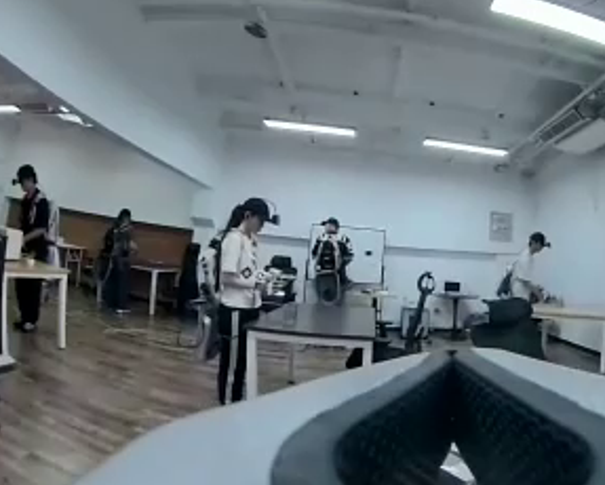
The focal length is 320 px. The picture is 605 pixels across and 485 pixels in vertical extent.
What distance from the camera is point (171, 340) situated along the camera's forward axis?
4382mm

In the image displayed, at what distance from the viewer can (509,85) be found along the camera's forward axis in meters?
3.08

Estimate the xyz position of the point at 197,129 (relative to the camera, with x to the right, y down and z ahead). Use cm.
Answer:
(-174.9, -171.0, 520.4)

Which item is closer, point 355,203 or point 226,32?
point 226,32

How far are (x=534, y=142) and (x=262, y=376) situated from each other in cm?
468.2

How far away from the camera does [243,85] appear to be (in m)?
4.77

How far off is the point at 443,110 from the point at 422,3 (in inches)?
75.55

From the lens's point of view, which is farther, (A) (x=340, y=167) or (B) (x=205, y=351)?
(A) (x=340, y=167)

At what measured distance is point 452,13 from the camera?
2.42 m

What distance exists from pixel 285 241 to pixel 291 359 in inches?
107.89

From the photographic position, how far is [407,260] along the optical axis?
5288 mm

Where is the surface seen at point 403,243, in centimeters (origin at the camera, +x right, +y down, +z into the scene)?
(167.6, 4.2, 528.2)

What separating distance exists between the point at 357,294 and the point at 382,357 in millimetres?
2353

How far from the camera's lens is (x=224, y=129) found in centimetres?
594.4

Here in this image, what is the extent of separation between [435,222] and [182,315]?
15.281ft

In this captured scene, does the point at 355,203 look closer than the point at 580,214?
No

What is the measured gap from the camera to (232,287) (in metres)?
2.31

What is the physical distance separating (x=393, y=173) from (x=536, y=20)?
3993mm

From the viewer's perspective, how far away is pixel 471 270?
5009mm

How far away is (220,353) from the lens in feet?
7.75

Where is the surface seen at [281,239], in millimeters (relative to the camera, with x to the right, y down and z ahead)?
(-362, -52, 5802)

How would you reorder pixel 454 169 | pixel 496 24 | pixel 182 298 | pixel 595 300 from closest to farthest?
1. pixel 496 24
2. pixel 595 300
3. pixel 454 169
4. pixel 182 298

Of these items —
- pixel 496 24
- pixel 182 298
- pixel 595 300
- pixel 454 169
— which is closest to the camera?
pixel 496 24
